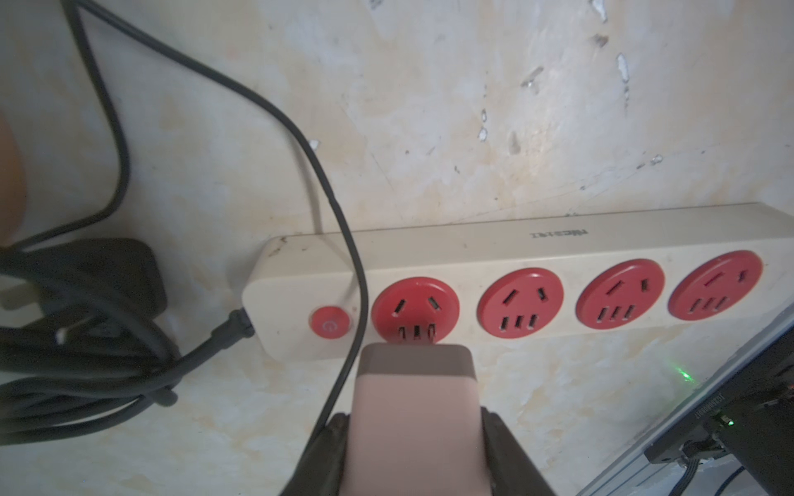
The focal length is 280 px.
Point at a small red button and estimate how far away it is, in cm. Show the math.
Pixel: (329, 321)
Edge pixels: (309, 322), (350, 322)
Size in pixels = 350 - 309 = 41 px
Physical size ~ 1.7 cm
Distance = focal length * physical size / size in pixels = 280 * 1.7 / 41 = 11.6 cm
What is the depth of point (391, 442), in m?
0.08
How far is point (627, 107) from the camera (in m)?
0.11
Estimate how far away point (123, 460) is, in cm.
20.9
